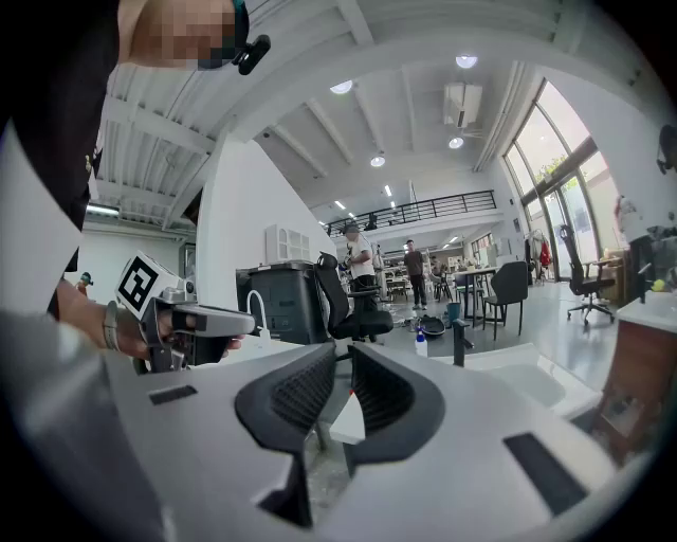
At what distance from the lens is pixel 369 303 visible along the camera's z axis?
169.8 centimetres

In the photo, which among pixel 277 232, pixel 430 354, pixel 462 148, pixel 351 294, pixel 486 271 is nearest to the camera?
pixel 351 294

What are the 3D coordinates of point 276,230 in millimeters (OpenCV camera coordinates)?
(-1172, -646, 2577)

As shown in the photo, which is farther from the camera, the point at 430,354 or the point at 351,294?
the point at 430,354

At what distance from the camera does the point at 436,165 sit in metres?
5.26

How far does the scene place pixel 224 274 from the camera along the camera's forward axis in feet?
3.60

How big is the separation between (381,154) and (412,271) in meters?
5.08

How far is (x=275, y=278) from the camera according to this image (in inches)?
50.05

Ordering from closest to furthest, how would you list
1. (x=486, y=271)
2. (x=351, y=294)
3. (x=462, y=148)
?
(x=351, y=294)
(x=486, y=271)
(x=462, y=148)

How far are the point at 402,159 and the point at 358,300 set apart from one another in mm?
6848

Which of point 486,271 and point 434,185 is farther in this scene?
point 434,185

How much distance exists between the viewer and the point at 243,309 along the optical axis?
1.40m

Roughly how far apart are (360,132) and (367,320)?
6.33 metres

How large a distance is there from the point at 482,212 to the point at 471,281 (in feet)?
15.11

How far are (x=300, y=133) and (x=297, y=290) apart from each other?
5.91 m

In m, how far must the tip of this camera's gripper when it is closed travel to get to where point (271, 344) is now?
0.94

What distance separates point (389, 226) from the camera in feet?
20.63

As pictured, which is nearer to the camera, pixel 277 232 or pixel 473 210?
pixel 277 232

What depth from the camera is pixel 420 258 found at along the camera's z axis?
3.39m

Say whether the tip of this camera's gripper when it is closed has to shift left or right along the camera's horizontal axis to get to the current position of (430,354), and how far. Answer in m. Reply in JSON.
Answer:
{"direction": "right", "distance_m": 0.859}

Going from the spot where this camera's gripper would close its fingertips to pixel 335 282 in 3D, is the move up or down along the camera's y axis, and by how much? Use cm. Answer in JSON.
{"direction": "down", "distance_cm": 9.4}

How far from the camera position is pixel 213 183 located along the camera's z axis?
3.351ft

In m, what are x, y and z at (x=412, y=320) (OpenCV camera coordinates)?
(1.090, 0.852, 2.421)

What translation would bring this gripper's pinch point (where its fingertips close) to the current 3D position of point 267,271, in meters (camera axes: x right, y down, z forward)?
(-0.645, -0.023, 1.153)

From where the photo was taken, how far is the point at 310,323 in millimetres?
1286

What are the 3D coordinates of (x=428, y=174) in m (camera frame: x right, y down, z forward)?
(3.458, -3.868, 5.594)

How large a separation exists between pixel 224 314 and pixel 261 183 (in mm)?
3248
